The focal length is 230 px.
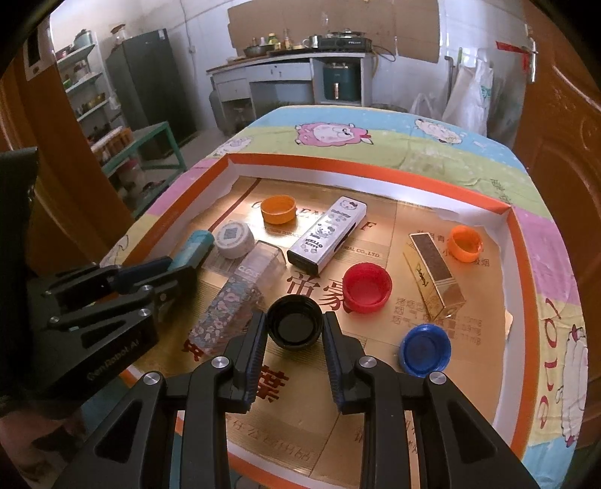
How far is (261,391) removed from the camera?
116mm

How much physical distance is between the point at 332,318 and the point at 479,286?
4.71 inches

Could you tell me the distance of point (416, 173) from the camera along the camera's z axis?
22.8cm

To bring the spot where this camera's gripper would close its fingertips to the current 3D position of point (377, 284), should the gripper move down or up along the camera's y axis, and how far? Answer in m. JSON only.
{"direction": "up", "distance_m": 0.020}

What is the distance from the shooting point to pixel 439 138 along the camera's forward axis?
0.289 meters

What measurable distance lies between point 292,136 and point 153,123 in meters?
2.363

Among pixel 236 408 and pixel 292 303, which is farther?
pixel 292 303

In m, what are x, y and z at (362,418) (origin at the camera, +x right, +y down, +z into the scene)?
(0.035, 0.087, 0.099)

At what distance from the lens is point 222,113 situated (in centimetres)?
171.3

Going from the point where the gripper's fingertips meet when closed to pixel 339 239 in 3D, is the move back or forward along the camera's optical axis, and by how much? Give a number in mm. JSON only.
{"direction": "forward", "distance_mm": 30}

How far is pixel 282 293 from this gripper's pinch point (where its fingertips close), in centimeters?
2.8

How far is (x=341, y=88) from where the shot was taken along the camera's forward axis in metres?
1.231

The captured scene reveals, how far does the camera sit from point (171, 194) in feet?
0.858

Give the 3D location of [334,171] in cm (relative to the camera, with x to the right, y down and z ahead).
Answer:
(3.5, -8.0, 20.4)

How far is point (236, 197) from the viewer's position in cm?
23.1

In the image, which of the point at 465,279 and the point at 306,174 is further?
the point at 306,174

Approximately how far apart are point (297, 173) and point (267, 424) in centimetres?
21.3

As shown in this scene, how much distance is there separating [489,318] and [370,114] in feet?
1.320

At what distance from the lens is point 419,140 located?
0.928ft

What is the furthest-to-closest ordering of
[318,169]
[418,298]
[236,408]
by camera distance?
[318,169]
[418,298]
[236,408]

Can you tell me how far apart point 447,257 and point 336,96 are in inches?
62.71

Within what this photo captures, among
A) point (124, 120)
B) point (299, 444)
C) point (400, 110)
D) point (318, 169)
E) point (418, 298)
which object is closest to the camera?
point (299, 444)

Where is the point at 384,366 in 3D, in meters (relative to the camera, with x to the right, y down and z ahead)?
(0.032, 0.039, 0.072)

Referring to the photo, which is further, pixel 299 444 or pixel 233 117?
pixel 233 117

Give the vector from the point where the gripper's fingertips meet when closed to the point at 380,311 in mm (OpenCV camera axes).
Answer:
(51, -3, 6)

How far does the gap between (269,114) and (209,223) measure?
1.176 ft

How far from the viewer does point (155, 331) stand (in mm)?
92
